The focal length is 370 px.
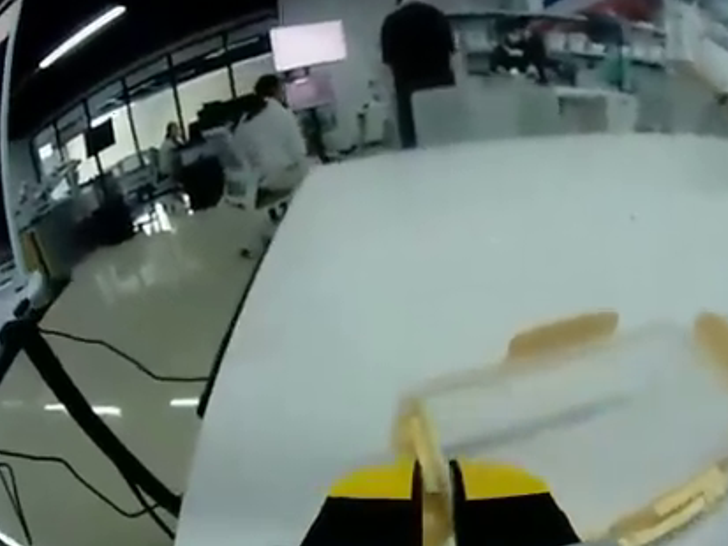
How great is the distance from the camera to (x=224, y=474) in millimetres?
232

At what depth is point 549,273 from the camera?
1.154 feet

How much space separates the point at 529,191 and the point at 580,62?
3797 millimetres

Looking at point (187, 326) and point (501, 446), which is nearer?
point (501, 446)

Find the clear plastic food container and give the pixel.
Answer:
[582, 414]

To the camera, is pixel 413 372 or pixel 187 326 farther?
pixel 187 326

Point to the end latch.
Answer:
(420, 450)

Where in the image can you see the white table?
(564, 229)

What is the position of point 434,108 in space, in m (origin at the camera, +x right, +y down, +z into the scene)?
(0.171, -0.435, 0.910)

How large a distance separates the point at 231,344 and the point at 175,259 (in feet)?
9.443

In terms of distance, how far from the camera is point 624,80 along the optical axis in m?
2.896

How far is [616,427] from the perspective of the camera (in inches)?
7.19

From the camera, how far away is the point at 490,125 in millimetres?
927

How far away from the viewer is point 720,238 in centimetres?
32.4

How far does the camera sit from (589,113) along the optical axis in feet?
7.700

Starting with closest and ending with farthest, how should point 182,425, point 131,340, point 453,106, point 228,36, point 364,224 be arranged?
point 364,224, point 453,106, point 182,425, point 131,340, point 228,36

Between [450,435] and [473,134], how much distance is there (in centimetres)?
89.3

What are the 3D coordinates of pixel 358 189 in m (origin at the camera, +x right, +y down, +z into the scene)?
(-0.014, -0.170, 0.754)

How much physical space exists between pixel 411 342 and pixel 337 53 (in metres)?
2.494

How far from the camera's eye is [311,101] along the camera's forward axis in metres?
2.341
